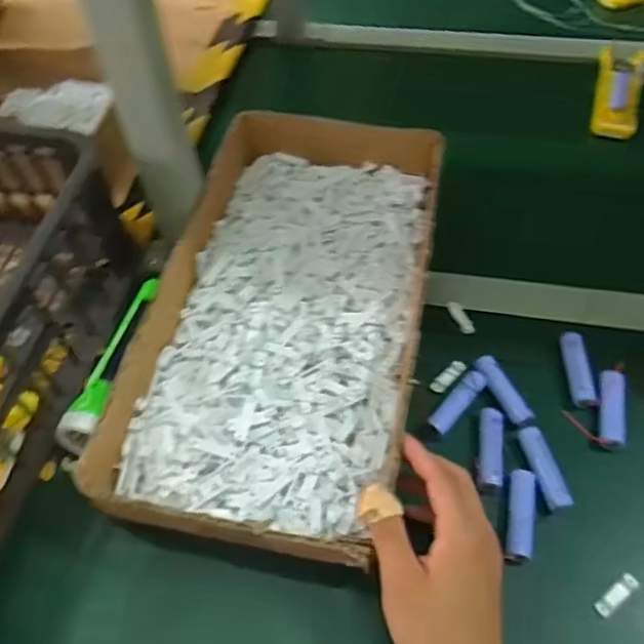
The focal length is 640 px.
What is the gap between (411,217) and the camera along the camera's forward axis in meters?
0.635

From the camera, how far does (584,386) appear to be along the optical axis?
52.7 centimetres

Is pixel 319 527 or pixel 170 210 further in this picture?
pixel 170 210

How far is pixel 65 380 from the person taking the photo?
21.66 inches

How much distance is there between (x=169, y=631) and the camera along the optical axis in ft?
1.543

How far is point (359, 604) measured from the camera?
452 mm

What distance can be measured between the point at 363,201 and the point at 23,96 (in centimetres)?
47.4

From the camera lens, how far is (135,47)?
468 millimetres

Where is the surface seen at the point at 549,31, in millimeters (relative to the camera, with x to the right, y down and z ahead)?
(320, -409, 905)

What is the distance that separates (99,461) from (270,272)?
0.229m

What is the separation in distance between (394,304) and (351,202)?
147mm

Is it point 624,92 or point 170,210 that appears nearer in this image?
point 170,210

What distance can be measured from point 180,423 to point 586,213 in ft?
1.854

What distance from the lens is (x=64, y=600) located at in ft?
1.561

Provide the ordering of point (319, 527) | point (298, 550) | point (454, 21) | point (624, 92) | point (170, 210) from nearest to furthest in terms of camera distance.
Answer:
point (298, 550)
point (319, 527)
point (170, 210)
point (624, 92)
point (454, 21)

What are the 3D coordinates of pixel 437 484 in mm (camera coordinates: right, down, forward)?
(74, 104, 413)

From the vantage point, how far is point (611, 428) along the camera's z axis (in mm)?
509

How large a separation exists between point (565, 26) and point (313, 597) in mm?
829

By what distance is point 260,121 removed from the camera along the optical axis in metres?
0.672

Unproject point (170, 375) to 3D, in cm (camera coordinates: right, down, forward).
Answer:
(-12.5, 4.4, 53.0)

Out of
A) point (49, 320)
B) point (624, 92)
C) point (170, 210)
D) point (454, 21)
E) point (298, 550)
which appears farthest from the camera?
point (454, 21)

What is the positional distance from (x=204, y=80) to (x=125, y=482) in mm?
539

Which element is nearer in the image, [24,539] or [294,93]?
[24,539]
